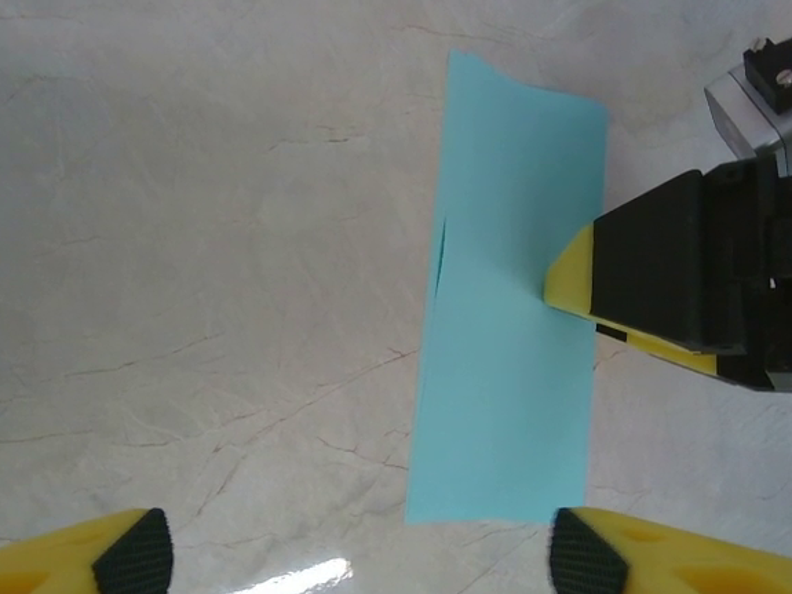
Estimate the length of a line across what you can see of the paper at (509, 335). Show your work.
Actual size ≈ 19.5 cm
Edge pixels: (493, 518), (531, 88)
Size in the image = √((531 − 493)² + (518 − 88)²) = 432 px
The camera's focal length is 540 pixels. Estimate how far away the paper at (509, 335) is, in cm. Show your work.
Depth = focal length × actual size ÷ size in the image = 540 × 19.5 ÷ 432 = 24.4 cm
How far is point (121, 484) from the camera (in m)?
0.14
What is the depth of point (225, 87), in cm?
16.4
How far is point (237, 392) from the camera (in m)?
0.16
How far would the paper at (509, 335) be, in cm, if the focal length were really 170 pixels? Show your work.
Depth = focal length × actual size ÷ size in the image = 170 × 19.5 ÷ 432 = 7.7 cm
